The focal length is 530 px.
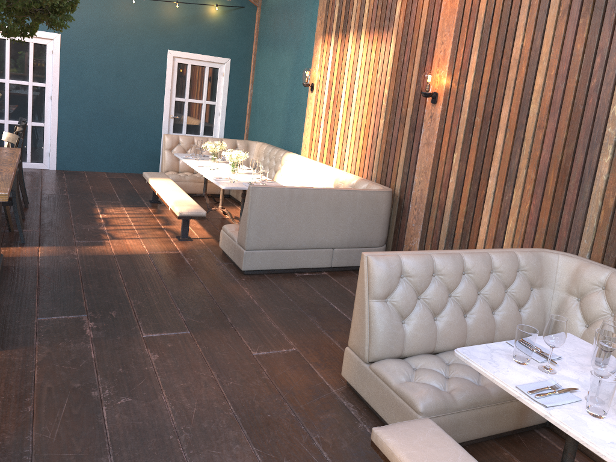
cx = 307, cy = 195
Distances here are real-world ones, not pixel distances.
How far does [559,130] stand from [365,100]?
2.76m

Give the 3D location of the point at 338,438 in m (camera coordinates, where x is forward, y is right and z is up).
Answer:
(2.77, 0.16, -1.26)

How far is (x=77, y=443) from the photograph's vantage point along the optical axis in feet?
8.17

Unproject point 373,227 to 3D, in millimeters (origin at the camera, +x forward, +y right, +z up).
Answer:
(5510, 682, -337)

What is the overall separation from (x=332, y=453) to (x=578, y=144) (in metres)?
2.72

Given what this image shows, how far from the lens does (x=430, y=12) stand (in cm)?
533

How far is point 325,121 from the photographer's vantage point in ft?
23.8

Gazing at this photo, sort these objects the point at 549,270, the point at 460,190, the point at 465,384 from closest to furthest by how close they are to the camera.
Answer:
1. the point at 465,384
2. the point at 549,270
3. the point at 460,190

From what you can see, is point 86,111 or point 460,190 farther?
point 86,111

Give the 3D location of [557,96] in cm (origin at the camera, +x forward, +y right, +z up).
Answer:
(399, 187, 74)

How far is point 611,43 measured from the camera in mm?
3642

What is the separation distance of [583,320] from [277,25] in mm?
7060

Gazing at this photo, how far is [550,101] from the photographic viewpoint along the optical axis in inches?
159

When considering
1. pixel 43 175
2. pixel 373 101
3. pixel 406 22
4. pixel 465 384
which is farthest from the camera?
pixel 43 175

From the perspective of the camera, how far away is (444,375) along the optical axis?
2987 millimetres

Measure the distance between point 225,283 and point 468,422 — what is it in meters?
2.57

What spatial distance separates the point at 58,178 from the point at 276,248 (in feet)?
15.8

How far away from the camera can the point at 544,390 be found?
2135 mm

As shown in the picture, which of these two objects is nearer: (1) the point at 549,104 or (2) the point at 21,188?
(1) the point at 549,104

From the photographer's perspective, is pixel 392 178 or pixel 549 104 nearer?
pixel 549 104

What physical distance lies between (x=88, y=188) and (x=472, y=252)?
6.15 m

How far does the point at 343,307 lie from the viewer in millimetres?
4524

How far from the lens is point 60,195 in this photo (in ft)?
23.6
